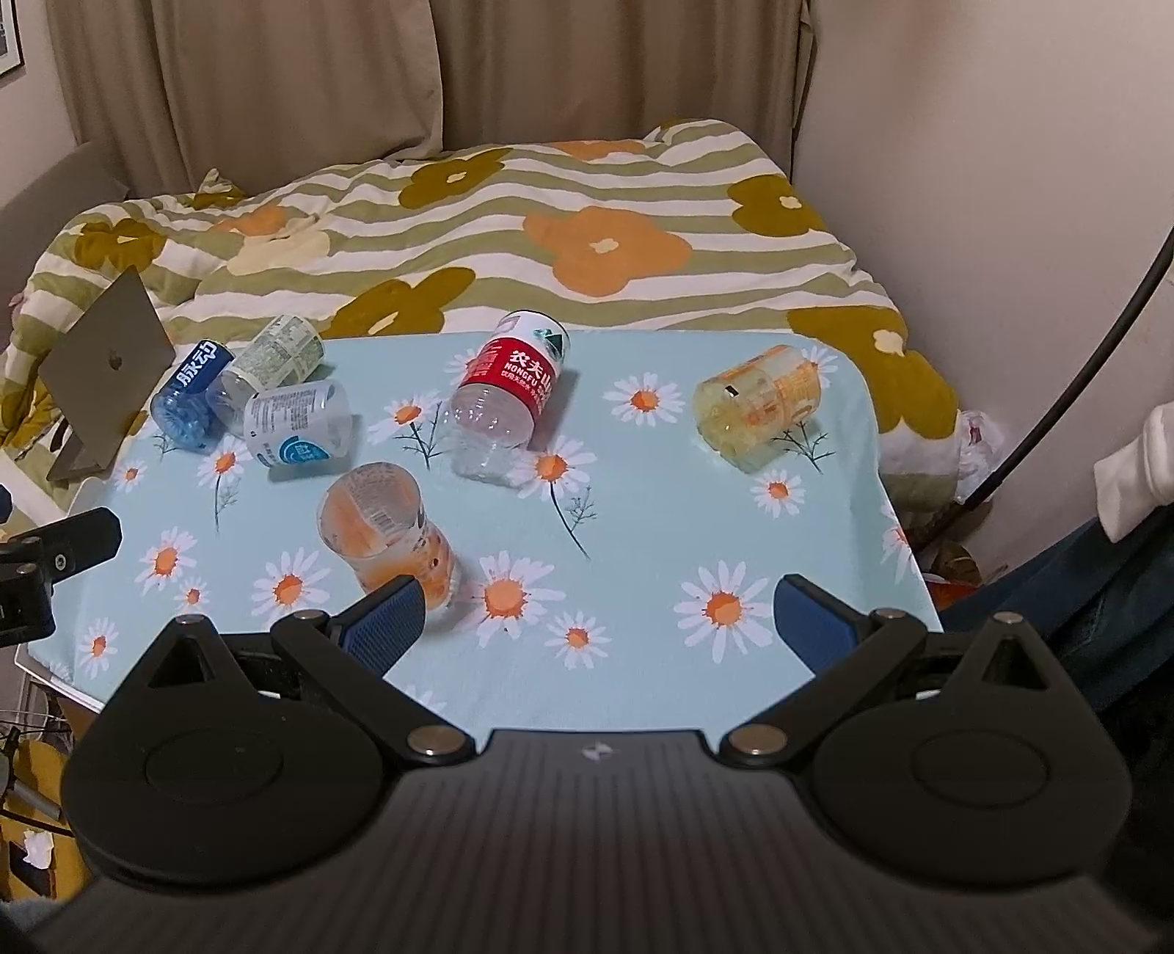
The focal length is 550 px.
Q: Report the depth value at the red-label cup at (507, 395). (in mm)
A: 354
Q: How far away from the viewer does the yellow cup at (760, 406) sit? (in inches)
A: 13.9
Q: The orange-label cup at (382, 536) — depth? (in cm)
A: 24.9
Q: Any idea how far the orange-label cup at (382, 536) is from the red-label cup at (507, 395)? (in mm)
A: 138
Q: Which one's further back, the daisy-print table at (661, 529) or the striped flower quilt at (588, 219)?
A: striped flower quilt
